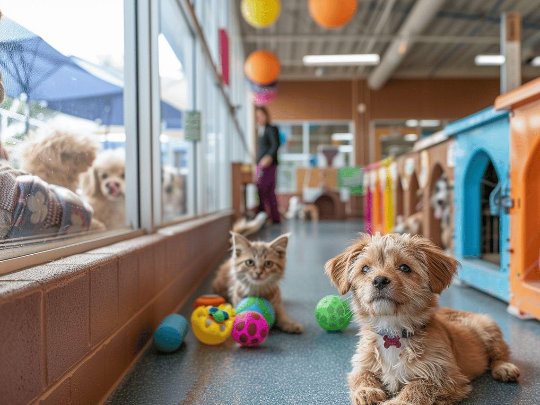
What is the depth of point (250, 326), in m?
1.88
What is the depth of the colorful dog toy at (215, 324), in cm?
189.7
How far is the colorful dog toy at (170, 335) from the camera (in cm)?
179.1
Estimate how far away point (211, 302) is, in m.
2.12
